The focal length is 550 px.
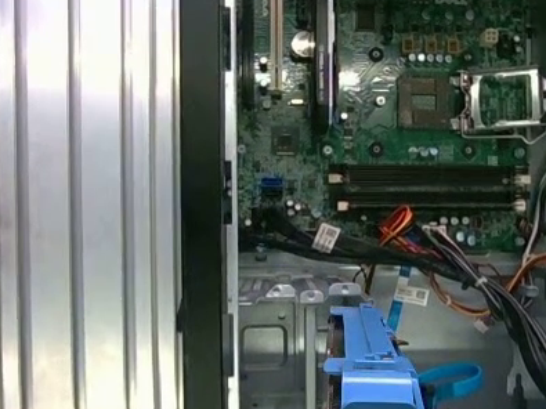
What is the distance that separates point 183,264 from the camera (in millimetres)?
269

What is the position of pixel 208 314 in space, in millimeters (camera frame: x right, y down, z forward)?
(-31, 53, 269)

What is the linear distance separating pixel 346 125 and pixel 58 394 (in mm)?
308

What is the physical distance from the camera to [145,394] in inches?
17.26

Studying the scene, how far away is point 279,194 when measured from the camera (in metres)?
0.423

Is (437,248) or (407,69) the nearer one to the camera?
(437,248)

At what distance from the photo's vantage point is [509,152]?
0.428m

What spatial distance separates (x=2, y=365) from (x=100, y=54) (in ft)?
0.831

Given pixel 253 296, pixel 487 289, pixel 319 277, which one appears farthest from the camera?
pixel 319 277

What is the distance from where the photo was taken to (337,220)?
42.4 cm

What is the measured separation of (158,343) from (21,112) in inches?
8.16

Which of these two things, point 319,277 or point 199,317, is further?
point 319,277

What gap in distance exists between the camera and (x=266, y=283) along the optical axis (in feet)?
1.216

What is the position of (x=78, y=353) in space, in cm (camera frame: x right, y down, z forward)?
(-15.1, 11.7, 44.1)

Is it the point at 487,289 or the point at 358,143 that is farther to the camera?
the point at 358,143

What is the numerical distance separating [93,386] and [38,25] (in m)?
0.283

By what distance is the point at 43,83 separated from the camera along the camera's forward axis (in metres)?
0.450

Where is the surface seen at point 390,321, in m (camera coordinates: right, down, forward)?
(0.085, 0.084, 0.384)

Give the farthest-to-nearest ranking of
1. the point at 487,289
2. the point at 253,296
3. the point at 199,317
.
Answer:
1. the point at 487,289
2. the point at 253,296
3. the point at 199,317

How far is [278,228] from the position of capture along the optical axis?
1.235 ft

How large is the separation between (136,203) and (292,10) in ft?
0.632

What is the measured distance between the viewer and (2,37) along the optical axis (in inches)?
17.76

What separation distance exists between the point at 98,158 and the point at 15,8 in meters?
0.130
